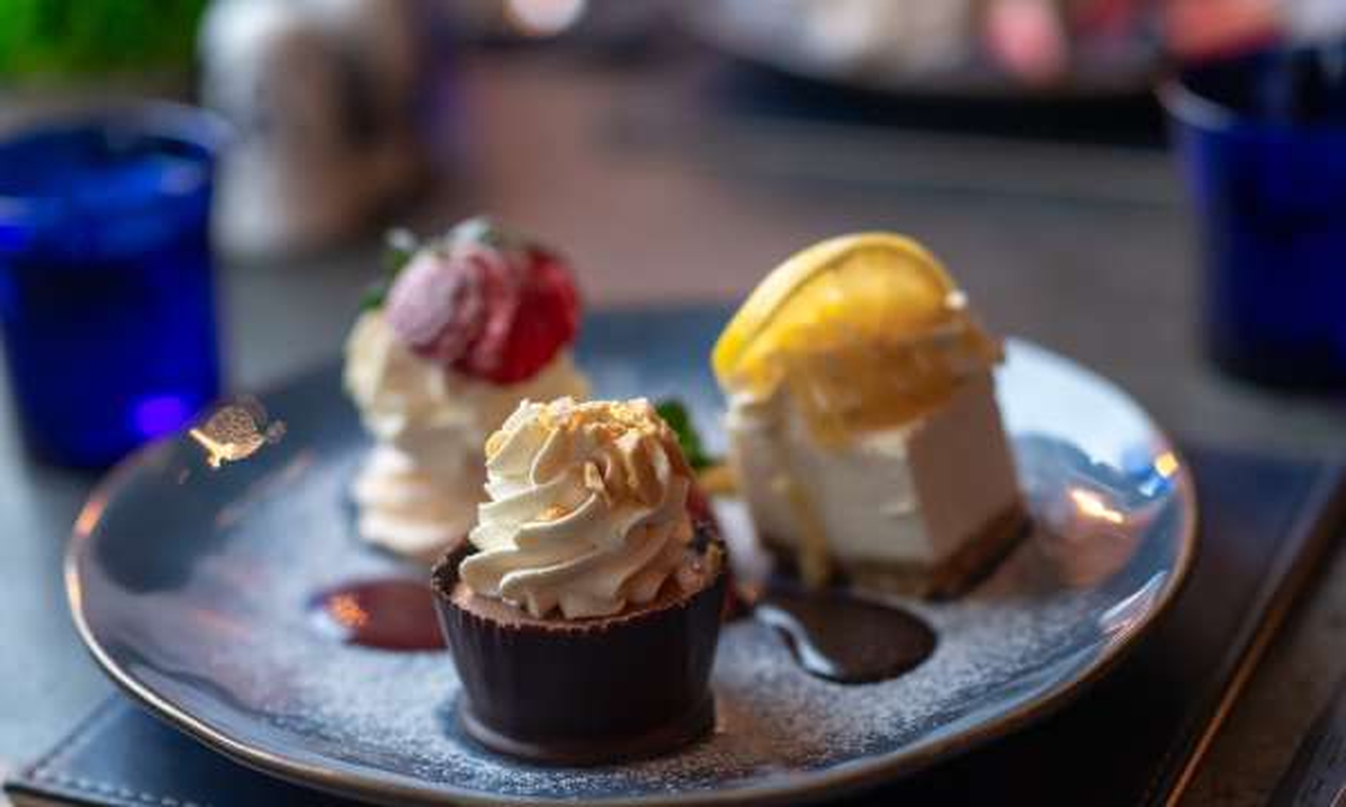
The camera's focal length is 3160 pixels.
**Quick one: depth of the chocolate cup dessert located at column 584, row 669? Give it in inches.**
Approx. 21.7 in.

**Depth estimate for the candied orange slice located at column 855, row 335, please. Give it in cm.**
Approx. 60.7 cm.

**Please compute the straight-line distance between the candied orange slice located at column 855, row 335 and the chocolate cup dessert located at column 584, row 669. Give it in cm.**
Approx. 9.6 cm.

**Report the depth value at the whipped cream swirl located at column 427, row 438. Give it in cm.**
Approx. 63.6 cm.

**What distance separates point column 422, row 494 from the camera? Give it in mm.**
Approx. 644 mm.

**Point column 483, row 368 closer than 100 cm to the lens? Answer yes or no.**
Yes.

